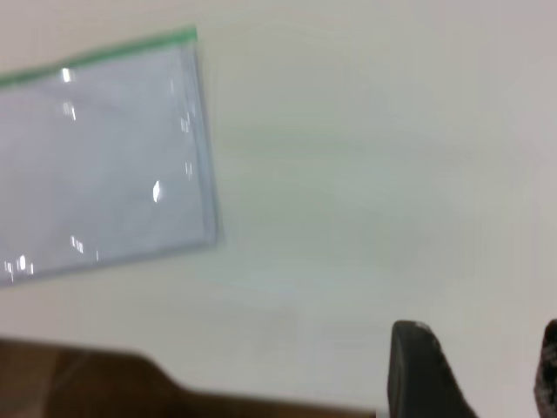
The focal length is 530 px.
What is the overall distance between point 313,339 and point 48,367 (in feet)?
0.77

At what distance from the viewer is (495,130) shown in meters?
0.53

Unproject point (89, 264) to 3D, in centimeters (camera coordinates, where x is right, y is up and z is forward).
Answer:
(-17.4, -4.8, 50.2)

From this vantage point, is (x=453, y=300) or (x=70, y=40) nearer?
(x=453, y=300)

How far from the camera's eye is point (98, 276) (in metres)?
0.50

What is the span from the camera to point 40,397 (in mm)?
458

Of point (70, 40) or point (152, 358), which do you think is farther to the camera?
point (70, 40)

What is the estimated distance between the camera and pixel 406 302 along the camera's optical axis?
473mm

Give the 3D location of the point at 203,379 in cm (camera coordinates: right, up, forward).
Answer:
(-6.1, -14.2, 45.7)

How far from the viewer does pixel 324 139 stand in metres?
0.54

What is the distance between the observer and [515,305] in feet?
1.53

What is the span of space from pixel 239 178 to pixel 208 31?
182 mm

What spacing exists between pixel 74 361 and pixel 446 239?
1.156 feet

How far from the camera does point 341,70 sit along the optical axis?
1.838 feet

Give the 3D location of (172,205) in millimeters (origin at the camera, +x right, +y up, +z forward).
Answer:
(-99, 8, 521)

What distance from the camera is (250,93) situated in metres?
0.56

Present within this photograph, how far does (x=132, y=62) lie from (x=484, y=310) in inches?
17.15

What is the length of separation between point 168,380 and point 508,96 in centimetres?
42.4

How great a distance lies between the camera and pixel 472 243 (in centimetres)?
49.0

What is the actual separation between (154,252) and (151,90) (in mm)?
182
